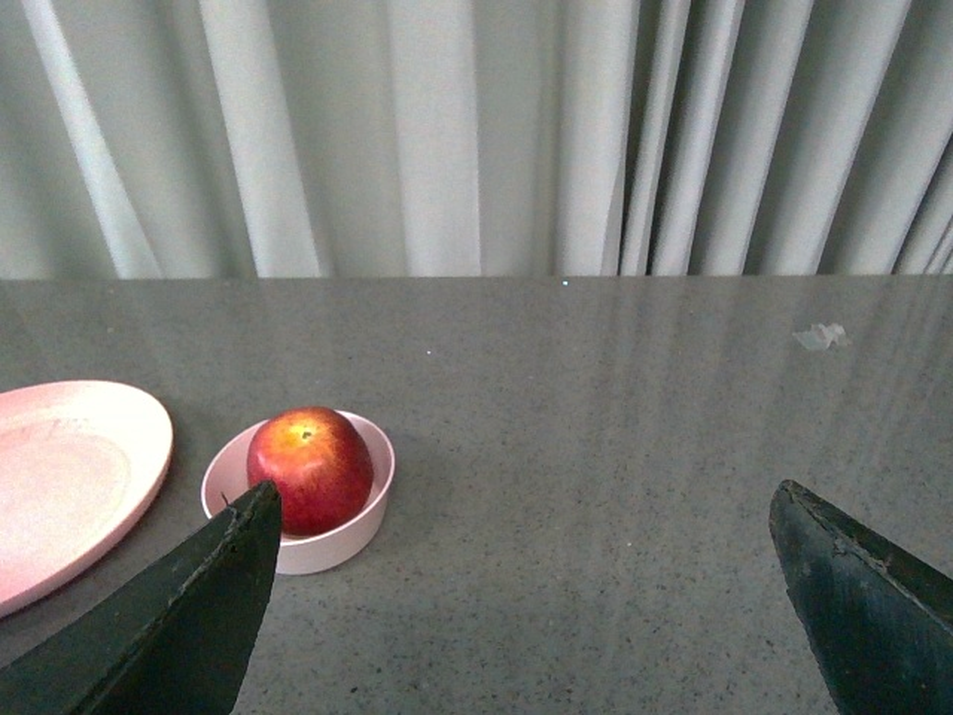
Relative to my fingers, the bowl at (346, 538) is on my left.
According to the wrist camera, the bowl at (346, 538) sits relative to the claw's center line at 0.20 meters down.
